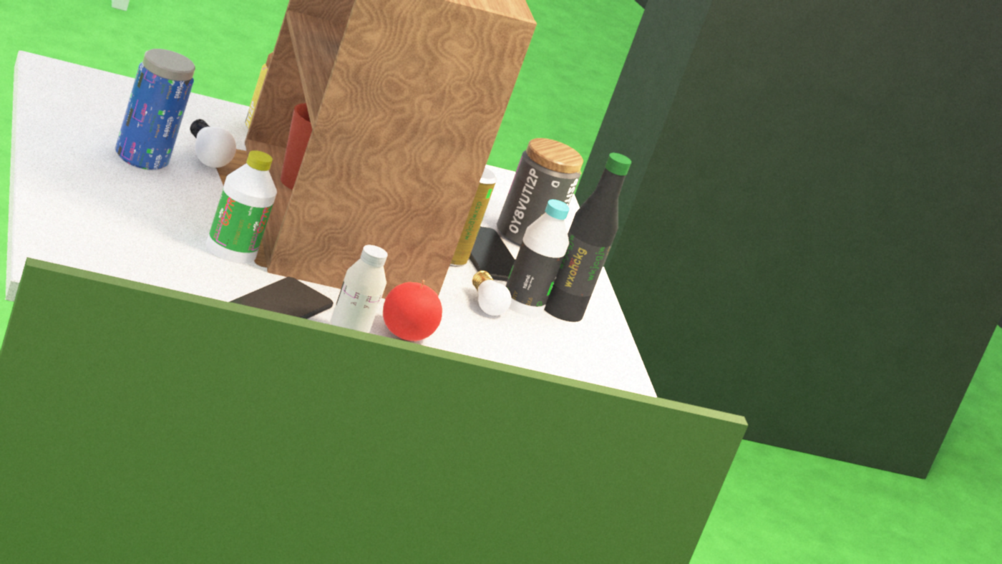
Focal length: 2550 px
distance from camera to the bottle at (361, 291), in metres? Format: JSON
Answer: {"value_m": 3.07}
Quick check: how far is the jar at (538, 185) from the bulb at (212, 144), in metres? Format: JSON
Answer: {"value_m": 0.45}
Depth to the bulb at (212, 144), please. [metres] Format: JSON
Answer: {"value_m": 3.40}
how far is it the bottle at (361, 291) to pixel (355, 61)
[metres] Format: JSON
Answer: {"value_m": 0.28}
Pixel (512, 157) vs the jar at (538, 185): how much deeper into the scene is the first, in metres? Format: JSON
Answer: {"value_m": 2.85}
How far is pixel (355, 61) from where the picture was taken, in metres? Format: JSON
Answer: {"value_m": 3.09}
